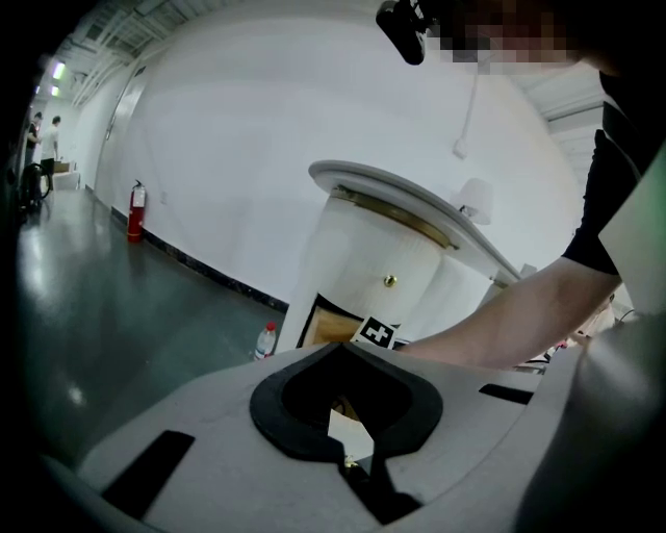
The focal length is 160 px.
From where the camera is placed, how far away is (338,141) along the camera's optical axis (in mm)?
637

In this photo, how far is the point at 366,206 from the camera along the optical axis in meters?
0.291

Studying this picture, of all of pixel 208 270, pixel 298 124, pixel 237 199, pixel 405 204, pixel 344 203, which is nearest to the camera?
pixel 405 204

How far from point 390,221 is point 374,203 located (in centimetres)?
4.6

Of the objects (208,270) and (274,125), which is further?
(208,270)

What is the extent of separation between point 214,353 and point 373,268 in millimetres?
736

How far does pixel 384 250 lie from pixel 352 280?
3.54 inches

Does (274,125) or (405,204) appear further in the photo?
(274,125)

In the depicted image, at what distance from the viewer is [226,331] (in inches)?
25.26

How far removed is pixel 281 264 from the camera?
81.3 cm

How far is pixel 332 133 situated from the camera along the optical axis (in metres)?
0.627

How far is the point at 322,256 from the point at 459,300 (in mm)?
929

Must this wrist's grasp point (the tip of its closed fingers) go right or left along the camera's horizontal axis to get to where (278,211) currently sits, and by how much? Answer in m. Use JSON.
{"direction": "left", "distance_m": 0.299}

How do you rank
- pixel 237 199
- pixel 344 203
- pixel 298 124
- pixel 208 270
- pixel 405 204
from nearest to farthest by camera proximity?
pixel 405 204 < pixel 344 203 < pixel 298 124 < pixel 237 199 < pixel 208 270

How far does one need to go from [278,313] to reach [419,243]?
0.843 m

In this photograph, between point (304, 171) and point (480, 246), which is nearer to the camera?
point (480, 246)

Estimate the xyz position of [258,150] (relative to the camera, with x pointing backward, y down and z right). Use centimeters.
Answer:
(-65.6, -58.7, -40.0)

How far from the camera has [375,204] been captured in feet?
0.924

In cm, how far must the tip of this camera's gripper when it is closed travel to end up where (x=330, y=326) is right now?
34.8

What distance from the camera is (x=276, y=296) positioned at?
86.7cm

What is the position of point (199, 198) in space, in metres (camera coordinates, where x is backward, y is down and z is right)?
(-0.729, -0.400, -0.825)

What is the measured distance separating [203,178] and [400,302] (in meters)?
1.157

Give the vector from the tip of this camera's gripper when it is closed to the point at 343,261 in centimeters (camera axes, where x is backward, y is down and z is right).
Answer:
(-21.8, -5.9, 0.7)

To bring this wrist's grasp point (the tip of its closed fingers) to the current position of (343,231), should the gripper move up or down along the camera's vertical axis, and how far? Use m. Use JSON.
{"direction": "up", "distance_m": 0.122}

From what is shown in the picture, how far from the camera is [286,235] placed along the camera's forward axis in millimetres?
771

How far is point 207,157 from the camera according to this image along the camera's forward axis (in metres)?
0.662

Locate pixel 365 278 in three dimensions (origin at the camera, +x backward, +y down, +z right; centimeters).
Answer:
(-31.3, 2.8, 5.9)
